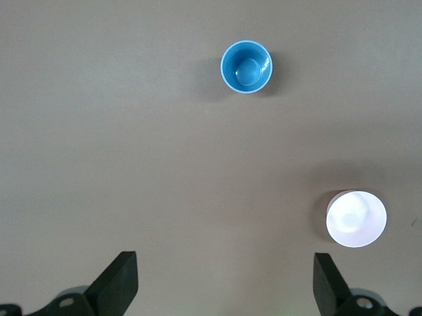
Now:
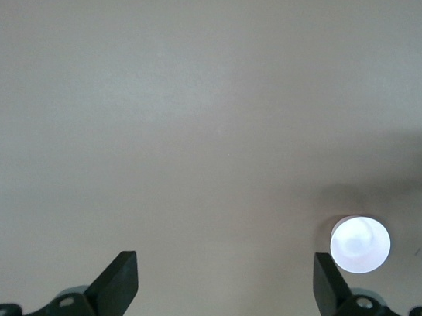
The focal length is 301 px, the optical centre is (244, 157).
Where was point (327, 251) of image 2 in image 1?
[324, 227]
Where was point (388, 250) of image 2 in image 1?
[384, 223]
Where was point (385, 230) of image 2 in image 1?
[381, 203]
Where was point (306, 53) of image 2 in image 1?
[292, 24]
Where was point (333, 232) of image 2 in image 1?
[328, 208]
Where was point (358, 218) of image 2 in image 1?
[353, 192]
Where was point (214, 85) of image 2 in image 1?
[198, 64]
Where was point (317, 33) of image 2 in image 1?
[302, 3]
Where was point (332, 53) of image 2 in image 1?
[319, 22]
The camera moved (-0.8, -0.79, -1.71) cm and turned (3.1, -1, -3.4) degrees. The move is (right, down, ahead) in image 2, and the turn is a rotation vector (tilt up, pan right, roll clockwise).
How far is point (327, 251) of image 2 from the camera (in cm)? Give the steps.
Match in image 1: (324, 227)
Lens distortion: small
Corrected for the turn = (324, 227) rotated by (-3.1, 1, 3.4) degrees = (326, 250)
Disparity in x = 326 − 327 = -1 px, too small to triangulate
Depth ≈ 64.4 cm
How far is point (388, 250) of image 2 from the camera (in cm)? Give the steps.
Match in image 1: (384, 223)
Lens distortion: small
Corrected for the turn = (384, 223) rotated by (-3.1, 1, 3.4) degrees = (388, 249)
Disparity in y = 249 − 250 = -1 px, too small to triangulate
Depth ≈ 60.8 cm
